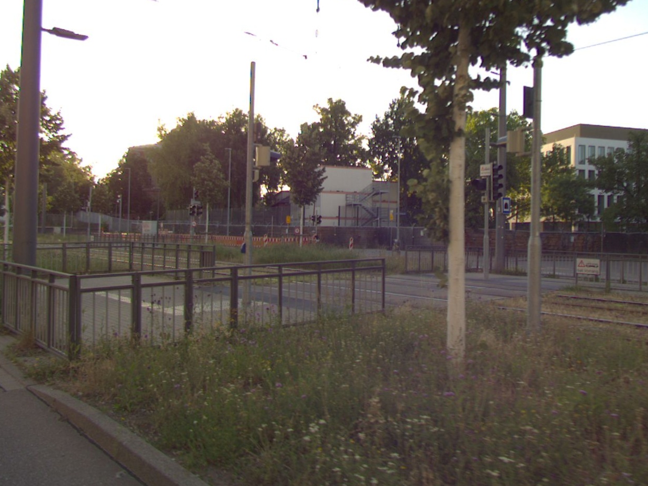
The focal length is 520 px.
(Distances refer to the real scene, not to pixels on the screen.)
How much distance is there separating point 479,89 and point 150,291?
9.45 meters

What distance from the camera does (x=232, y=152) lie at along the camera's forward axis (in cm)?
6690

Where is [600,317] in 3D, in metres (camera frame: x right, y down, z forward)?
(4.86, 1.26, 9.02)

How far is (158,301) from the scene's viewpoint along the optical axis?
406 inches

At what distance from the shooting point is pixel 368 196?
58599mm

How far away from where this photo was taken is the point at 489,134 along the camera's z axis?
69.1m

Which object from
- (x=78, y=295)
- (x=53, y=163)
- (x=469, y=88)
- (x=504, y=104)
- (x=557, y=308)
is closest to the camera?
(x=469, y=88)

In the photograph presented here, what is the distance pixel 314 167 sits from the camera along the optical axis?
25.2 m

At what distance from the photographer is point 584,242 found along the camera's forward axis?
45.0m

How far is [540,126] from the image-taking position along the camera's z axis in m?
6.24

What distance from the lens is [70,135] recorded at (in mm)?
17789

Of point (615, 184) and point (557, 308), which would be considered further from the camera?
point (615, 184)

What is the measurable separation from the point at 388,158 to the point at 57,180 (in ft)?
165

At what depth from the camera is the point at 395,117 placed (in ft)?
218

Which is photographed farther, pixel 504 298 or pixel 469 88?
pixel 504 298

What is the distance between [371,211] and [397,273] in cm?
4059

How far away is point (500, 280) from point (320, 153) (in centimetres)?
1196

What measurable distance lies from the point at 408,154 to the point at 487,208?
25.1 meters

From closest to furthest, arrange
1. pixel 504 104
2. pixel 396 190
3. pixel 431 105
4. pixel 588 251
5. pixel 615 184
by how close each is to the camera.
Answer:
pixel 431 105 < pixel 504 104 < pixel 588 251 < pixel 615 184 < pixel 396 190

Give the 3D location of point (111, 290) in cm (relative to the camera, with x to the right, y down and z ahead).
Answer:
(-476, 102, 1205)

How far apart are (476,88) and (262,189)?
213 feet

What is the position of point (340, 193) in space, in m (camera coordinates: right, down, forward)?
(1.88, -5.38, 58.11)

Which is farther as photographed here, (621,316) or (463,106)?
(621,316)
